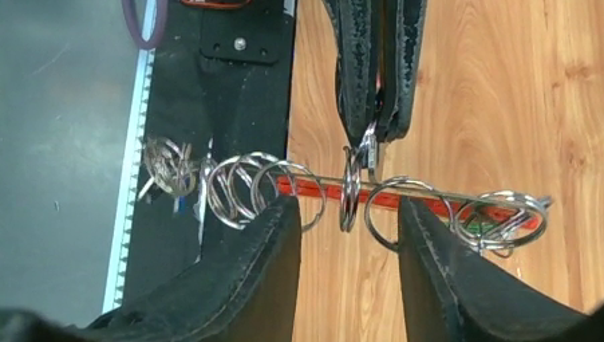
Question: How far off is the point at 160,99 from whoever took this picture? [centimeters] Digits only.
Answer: 49.3

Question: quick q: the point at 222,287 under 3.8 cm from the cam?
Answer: No

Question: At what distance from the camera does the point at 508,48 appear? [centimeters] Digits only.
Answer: 54.1

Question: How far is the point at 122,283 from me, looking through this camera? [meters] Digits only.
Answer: 0.464

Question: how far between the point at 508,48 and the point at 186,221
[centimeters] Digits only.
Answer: 34.0

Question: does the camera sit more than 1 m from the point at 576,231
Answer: No

